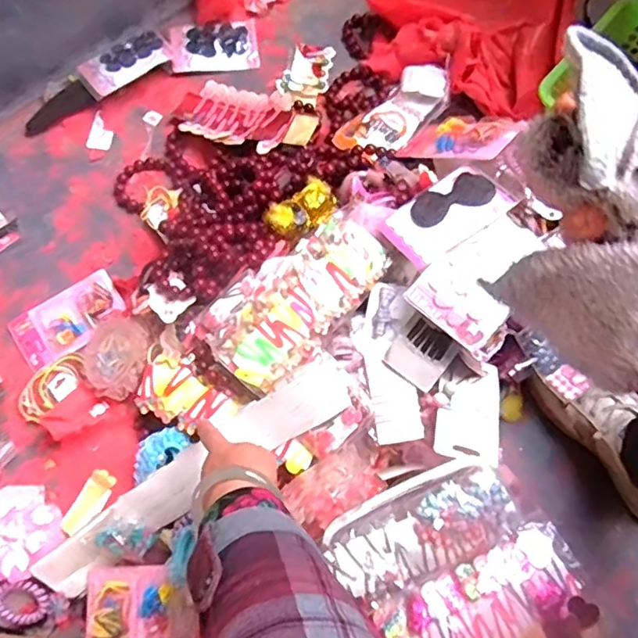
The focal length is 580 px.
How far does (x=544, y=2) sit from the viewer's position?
91.1cm

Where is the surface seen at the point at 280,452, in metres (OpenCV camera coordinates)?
(-0.044, 0.151, 0.659)

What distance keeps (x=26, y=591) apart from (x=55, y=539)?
2.30 inches

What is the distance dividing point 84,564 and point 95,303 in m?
0.309

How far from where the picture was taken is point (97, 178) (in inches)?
32.01

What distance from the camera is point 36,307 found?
0.746 metres

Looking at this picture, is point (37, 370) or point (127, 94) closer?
point (37, 370)

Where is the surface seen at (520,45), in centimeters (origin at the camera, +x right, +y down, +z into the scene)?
(30.2, -41.0, 87.5)

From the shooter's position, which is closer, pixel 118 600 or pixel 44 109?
pixel 118 600

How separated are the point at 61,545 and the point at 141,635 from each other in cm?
12.8

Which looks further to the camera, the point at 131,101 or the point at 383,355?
the point at 131,101

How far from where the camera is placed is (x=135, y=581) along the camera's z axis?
24.67 inches

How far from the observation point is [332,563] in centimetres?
55.4

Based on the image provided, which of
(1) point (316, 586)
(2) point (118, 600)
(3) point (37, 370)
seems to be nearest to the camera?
(1) point (316, 586)

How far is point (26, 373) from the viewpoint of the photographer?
2.387ft

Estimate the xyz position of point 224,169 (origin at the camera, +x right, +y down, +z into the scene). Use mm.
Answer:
(-122, -194, 754)

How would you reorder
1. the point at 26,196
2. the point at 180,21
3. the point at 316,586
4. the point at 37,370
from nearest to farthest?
the point at 316,586
the point at 37,370
the point at 26,196
the point at 180,21

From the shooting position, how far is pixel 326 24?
0.896 metres

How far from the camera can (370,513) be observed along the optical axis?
56.7 cm

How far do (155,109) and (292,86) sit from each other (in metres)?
0.204

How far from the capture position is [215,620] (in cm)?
33.8

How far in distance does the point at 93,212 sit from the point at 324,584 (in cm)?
62.4

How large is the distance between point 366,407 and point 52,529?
1.224 feet
